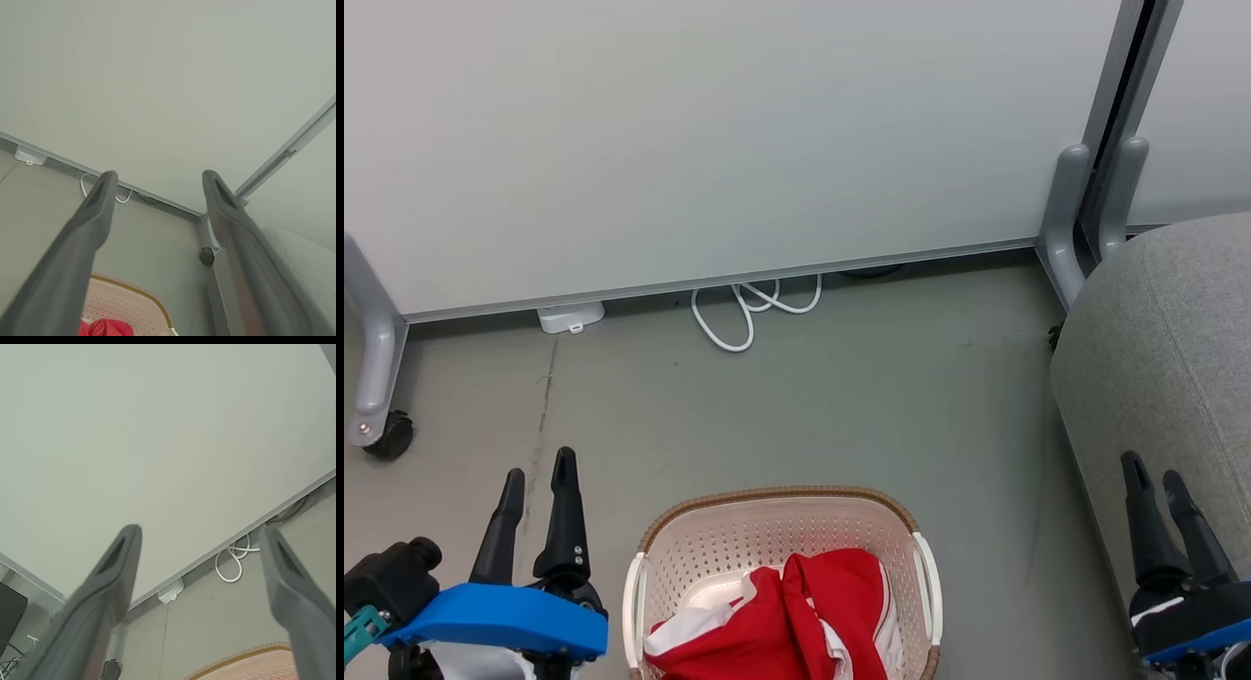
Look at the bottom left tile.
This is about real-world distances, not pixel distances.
The direct distance between the spot at pixel [252, 456] and the spot at pixel [175, 541] works out to 0.32 meters.
From the lens, the spot at pixel [175, 541] is about 0.86 meters away.
The camera depth at the spot at pixel [271, 661] is 0.45 meters.
